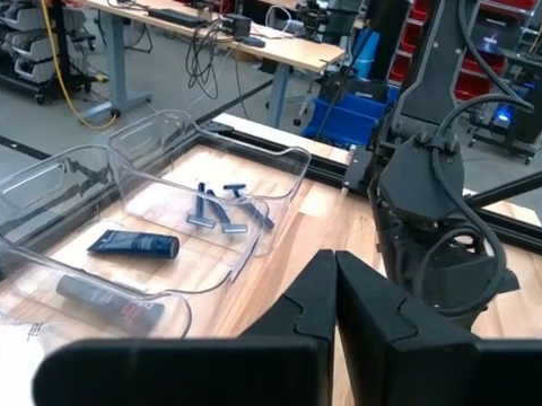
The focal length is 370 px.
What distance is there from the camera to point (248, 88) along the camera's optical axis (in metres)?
3.603

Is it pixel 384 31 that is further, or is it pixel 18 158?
pixel 384 31

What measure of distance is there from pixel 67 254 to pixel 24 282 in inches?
2.16

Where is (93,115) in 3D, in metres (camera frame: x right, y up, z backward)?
(-1.226, 0.607, -2.642)

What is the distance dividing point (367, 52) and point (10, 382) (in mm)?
4071

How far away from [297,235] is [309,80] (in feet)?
10.956

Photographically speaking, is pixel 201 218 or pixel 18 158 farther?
pixel 18 158

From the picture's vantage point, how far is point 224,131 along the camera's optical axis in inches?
31.08

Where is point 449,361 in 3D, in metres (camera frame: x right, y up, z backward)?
(0.020, -0.018, -0.039)

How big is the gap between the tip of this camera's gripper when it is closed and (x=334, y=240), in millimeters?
461

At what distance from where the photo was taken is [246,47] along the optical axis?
6.299ft

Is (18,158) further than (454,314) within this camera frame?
Yes

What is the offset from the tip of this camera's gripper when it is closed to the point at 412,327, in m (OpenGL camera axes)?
(0.005, -0.001, 0.047)

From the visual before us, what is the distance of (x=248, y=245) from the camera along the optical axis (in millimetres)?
518

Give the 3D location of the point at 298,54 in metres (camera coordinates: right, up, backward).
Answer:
(0.153, 0.799, -1.963)

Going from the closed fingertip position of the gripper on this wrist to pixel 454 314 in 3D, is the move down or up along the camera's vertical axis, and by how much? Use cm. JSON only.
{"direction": "down", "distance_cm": 6.6}

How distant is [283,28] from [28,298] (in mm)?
2470

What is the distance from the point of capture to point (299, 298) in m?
0.073

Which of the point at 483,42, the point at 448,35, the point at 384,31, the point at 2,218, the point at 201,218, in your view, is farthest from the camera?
the point at 384,31

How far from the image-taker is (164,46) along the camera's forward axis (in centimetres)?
433.2

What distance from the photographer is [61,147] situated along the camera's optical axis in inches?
89.33

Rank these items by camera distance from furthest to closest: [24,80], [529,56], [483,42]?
[483,42] → [529,56] → [24,80]

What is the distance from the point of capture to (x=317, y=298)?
7.3cm

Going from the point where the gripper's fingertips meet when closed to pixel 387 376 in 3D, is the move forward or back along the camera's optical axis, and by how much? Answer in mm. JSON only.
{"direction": "back", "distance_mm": 48}

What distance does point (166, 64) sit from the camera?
3851 millimetres

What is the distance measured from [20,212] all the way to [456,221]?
1.425 ft

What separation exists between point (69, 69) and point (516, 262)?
3.078 metres
